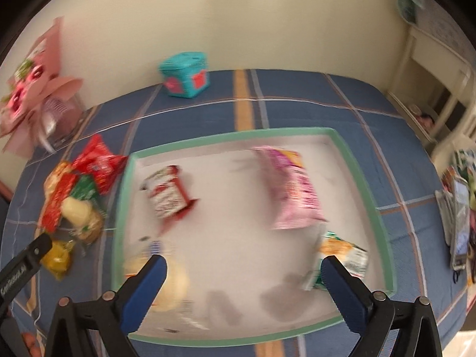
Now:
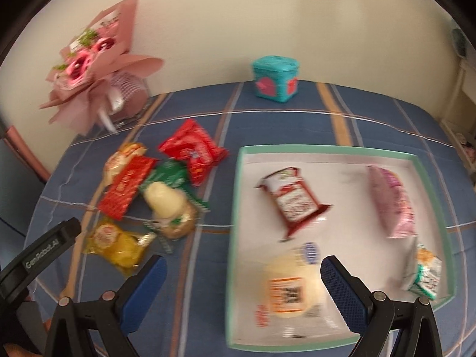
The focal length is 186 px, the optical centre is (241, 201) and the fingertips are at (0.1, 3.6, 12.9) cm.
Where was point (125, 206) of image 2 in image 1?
[57, 219]
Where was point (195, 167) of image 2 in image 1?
[99, 179]
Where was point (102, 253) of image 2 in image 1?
[43, 261]
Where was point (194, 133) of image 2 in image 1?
[96, 148]
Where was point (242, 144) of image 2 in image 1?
[134, 150]
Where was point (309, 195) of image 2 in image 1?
[180, 191]
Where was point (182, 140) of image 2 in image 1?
[86, 156]
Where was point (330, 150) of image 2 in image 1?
[216, 139]
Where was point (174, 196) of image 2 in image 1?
[81, 207]
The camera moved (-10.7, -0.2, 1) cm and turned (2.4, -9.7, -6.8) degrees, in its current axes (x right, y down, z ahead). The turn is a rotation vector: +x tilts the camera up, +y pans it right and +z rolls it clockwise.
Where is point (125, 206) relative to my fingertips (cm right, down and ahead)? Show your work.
Match in image 1: (57, 219)
Lens distortion: too large to triangulate
Depth by eye ~ 22.7 cm
Right of the camera ~ -16.5 cm
Down from the camera ~ 0.6 cm
Offset = (right, down, depth) - fingertips = (-16.5, 0.6, 22.7) - (0.1, 3.6, 12.9) = (-16.6, -3.0, 9.8) cm
Would the fingertips close on that exact spot? no
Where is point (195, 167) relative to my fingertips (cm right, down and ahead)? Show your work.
Match in image 1: (99, 179)
Lens distortion: too large to triangulate
Depth by eye ~ 24.0 cm
Right of the camera ~ -6.2 cm
Down from the camera ~ -4.5 cm
Offset = (right, down, depth) - fingertips = (-6.2, -4.5, 24.0) - (0.1, 3.6, 12.9) = (-6.3, -8.1, 11.1) cm
Would the fingertips close on that exact spot? no
